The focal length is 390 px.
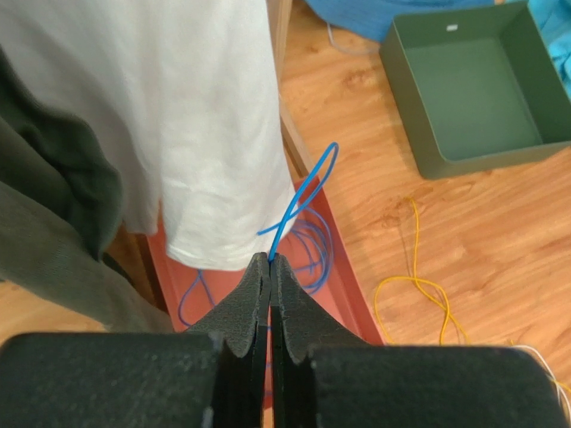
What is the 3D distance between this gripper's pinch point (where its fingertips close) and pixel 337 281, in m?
0.296

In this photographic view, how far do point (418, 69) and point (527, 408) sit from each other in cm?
56.5

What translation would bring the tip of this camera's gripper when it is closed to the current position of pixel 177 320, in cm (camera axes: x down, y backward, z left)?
(9.0, -24.3, 10.6)

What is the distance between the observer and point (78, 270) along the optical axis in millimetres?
147

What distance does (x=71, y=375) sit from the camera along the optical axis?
0.099 feet

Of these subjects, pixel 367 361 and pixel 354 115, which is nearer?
pixel 367 361

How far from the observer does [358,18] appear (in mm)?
519

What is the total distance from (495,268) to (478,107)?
215mm

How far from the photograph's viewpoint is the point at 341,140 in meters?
0.489

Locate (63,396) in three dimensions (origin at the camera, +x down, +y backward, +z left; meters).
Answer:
(0.014, -0.029, 0.017)

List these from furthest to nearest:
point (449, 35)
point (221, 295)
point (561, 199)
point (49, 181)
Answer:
point (449, 35) → point (561, 199) → point (221, 295) → point (49, 181)

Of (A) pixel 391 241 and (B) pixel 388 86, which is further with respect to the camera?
(B) pixel 388 86

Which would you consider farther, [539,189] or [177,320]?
[539,189]

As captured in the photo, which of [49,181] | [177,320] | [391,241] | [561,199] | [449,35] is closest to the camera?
[49,181]

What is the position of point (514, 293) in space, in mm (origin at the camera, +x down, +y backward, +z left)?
(92, -453, -266)

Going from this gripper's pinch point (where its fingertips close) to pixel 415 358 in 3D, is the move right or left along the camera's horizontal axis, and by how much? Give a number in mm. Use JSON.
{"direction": "right", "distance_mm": 17}

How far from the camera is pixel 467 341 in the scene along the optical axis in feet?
1.417

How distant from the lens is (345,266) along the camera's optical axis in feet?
1.313

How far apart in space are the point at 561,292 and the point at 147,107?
514mm

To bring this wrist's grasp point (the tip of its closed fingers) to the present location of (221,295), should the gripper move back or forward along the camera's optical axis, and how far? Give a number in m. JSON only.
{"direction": "forward", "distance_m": 0.270}

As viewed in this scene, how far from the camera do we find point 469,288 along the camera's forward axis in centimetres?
45.0

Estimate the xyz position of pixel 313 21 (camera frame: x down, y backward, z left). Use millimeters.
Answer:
(-267, -537, -39)

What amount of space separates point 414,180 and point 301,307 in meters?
0.424

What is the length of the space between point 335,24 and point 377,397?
1.841 feet

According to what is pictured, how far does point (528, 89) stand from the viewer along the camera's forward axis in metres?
0.519

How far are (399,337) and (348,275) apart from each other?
97 mm

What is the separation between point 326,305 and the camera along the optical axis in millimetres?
426
